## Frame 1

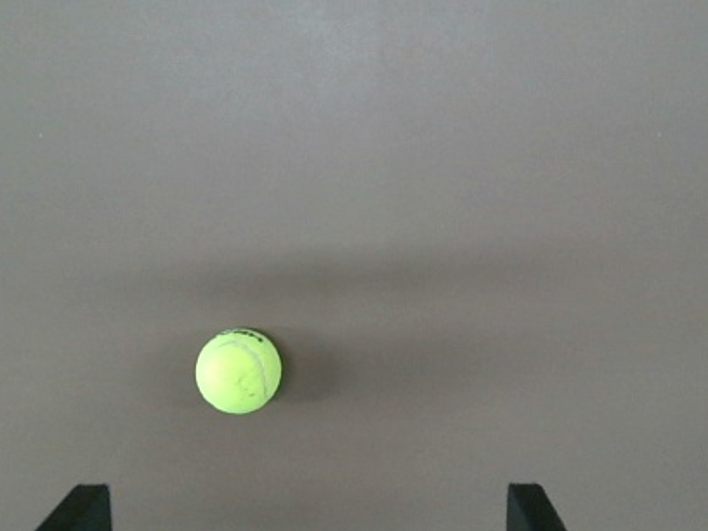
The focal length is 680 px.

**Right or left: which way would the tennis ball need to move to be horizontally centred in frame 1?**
right

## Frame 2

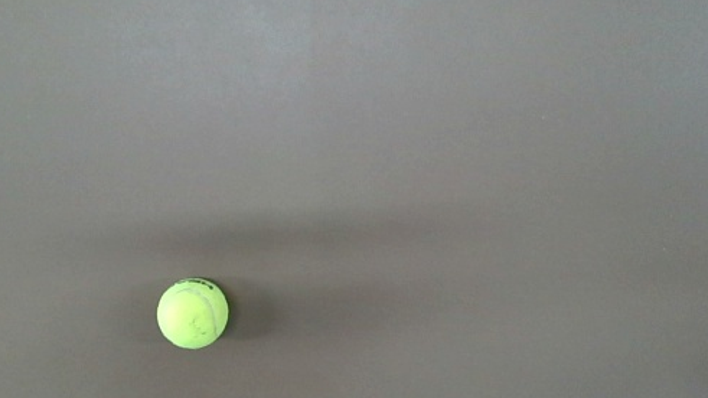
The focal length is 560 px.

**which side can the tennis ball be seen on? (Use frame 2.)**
left

